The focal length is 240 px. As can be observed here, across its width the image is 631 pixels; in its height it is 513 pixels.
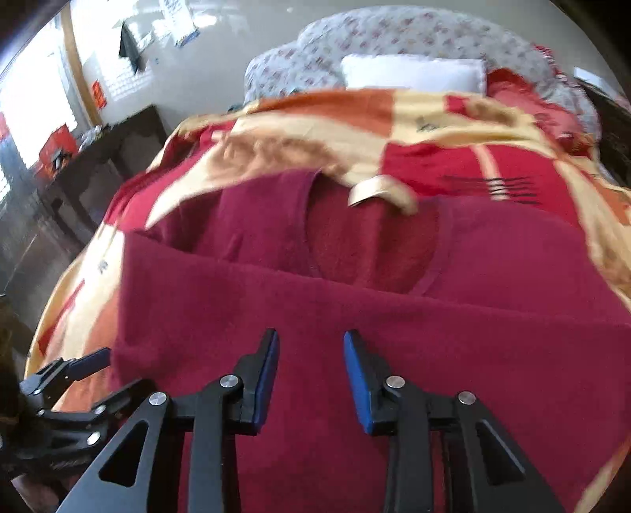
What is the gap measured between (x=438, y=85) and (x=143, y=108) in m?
1.78

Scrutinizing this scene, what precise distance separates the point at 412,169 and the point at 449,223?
0.12 metres

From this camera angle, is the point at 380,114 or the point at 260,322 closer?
the point at 260,322

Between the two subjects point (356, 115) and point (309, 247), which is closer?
point (309, 247)

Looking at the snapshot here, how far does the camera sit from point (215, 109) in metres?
1.06

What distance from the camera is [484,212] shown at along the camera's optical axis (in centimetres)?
12.7

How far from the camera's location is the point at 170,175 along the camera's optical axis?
0.967ft

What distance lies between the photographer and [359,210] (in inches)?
6.07

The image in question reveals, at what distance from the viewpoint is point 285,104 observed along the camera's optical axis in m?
0.34

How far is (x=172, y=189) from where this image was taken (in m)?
0.25

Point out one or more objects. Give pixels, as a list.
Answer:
- white pillow [410,73]

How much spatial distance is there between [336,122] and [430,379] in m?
0.33

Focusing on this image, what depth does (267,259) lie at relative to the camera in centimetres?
15.4

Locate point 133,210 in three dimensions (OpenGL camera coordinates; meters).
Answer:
(-0.258, 0.090, -0.275)

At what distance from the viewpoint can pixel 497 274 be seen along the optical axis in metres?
0.10

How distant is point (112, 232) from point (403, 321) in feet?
1.34

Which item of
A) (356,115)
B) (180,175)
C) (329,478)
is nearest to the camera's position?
(329,478)

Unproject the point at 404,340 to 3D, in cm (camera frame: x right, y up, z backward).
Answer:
(4.6, -3.4, -11.1)
